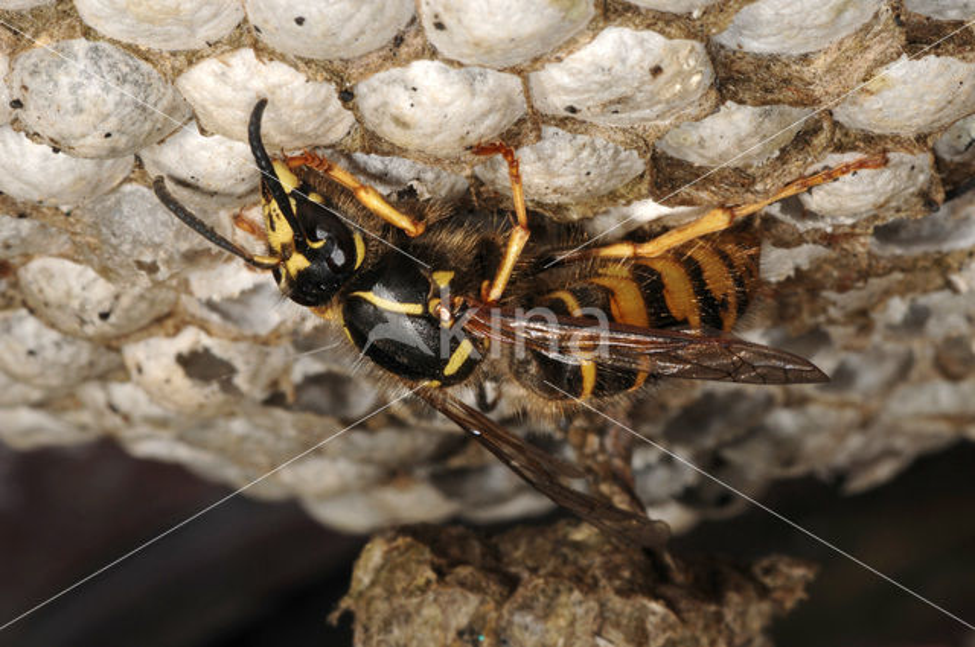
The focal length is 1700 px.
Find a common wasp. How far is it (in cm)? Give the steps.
Pixel: (514, 300)
Edges: (160, 197), (824, 379)
Apparent span = √((824 − 160)² + (379 − 197)²) = 688 px
True span ≈ 1.9 cm
Distance = focal length × true span ÷ apparent span = 1700 × 1.9 ÷ 688 = 4.7 cm
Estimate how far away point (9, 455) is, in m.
0.056
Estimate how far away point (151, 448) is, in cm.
5.5
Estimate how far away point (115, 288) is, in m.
0.049
